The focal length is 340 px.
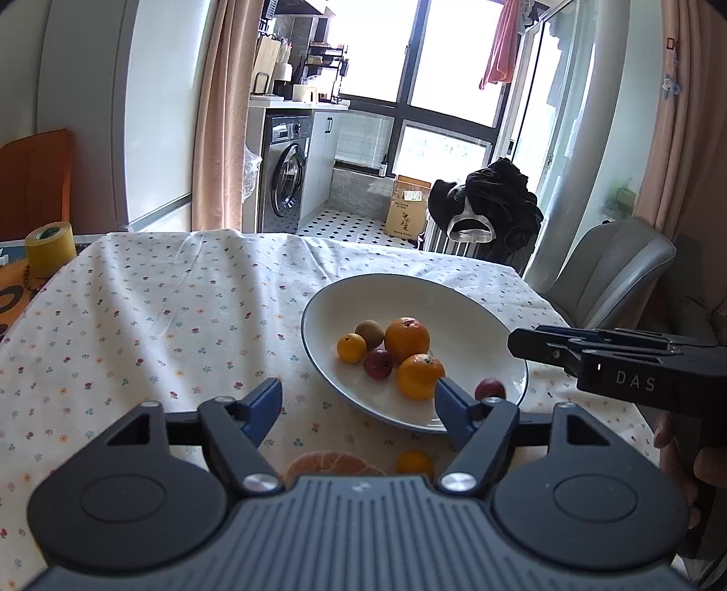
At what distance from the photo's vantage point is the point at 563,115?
3.781 ft

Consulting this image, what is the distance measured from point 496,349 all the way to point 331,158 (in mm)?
2561

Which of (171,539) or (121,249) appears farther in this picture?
(121,249)

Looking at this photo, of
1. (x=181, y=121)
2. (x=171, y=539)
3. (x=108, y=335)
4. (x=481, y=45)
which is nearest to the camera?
(x=171, y=539)

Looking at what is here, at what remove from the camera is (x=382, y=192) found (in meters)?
2.739

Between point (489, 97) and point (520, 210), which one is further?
point (489, 97)

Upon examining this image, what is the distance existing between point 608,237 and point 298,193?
5.632 ft

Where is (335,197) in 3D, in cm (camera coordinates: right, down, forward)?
(-20.2, -91.4, 282.1)

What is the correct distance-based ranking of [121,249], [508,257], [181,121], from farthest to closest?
[508,257] > [181,121] > [121,249]

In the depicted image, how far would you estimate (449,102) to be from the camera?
7.507 ft

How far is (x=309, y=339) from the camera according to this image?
0.870 feet

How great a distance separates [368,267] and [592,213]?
1137 mm

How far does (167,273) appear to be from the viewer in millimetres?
361

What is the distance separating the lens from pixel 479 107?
2244 mm

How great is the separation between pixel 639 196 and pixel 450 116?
1.859 metres

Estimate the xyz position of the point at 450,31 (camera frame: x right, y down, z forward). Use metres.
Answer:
(0.719, -2.123, 1.929)

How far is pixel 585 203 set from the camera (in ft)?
3.421

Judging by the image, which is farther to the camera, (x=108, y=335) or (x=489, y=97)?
(x=489, y=97)

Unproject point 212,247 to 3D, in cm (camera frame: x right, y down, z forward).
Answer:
(-20.3, -7.8, 43.5)

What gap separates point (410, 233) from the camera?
8.095 feet

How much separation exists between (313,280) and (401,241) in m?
2.121

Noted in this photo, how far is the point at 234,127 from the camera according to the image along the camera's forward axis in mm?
1051

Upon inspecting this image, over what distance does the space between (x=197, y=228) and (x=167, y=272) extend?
85.6 cm
